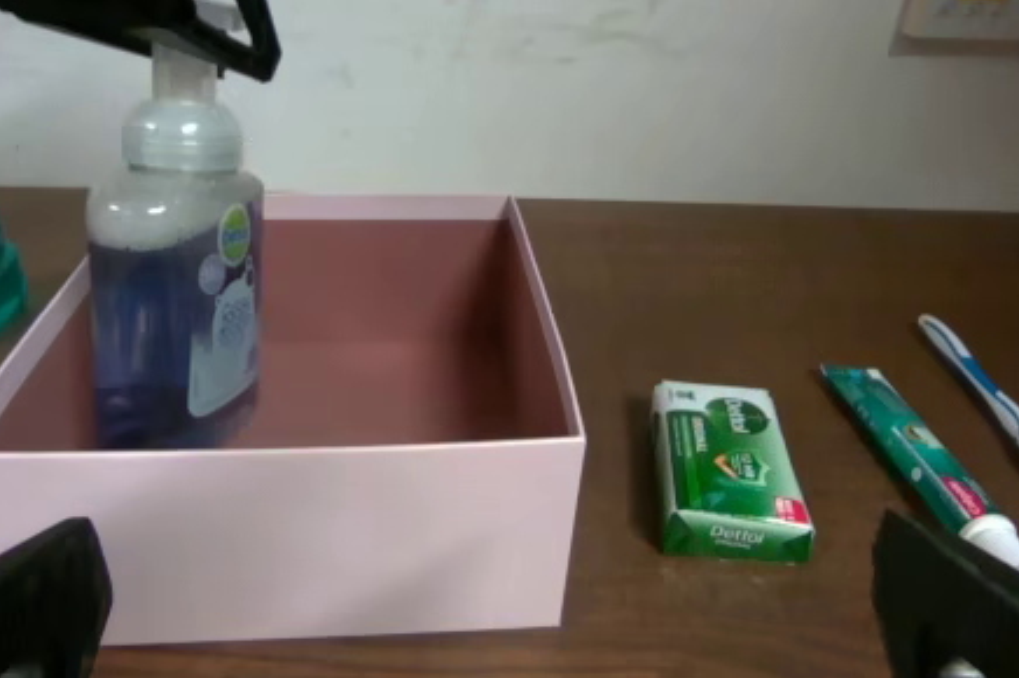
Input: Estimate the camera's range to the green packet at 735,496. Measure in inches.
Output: That's 11.9 in.
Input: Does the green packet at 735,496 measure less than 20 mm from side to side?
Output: No.
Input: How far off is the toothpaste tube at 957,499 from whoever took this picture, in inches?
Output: 12.4 in.
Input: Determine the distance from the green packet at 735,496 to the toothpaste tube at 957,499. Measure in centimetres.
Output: 9.9 cm or so.
